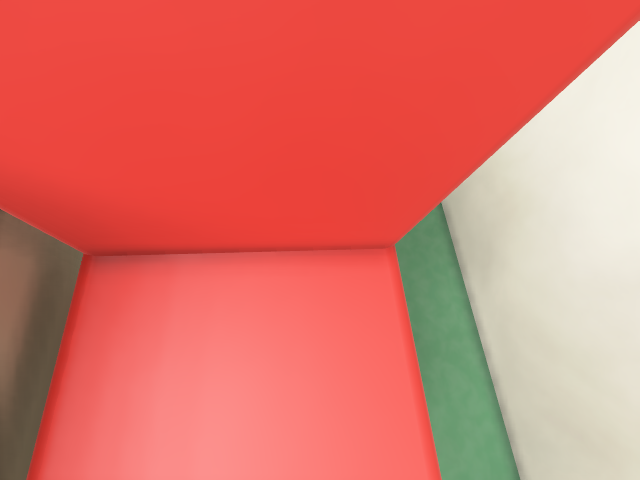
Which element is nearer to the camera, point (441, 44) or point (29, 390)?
point (441, 44)

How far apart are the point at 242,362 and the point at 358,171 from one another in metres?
0.267

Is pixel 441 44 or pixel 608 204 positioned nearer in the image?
pixel 441 44

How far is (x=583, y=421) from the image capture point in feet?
1.967

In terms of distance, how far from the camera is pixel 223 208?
273mm

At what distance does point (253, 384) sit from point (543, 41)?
1.278 ft

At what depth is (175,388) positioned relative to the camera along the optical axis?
318 millimetres

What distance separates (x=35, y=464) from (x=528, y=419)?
989 millimetres

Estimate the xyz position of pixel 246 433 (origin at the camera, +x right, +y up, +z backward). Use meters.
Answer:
(-0.084, -0.220, -0.312)

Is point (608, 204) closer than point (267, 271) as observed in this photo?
No

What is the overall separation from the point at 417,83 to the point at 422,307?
0.859 meters

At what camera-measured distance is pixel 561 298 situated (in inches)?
25.21

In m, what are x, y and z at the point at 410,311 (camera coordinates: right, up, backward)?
(0.296, -0.234, -0.896)

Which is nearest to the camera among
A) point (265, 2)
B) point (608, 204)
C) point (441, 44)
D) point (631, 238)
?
point (265, 2)

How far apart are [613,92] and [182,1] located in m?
0.782

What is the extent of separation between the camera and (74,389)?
0.303 m

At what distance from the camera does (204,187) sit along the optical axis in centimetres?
23.8

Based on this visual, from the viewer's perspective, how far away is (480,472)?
751mm

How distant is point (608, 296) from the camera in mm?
550

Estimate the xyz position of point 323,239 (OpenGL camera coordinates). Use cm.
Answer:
(0.5, 0.1, -37.2)

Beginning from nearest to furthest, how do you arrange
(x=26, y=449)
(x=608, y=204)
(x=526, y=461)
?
(x=26, y=449) → (x=608, y=204) → (x=526, y=461)

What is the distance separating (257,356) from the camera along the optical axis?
344 millimetres

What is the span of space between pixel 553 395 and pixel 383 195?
2.494ft
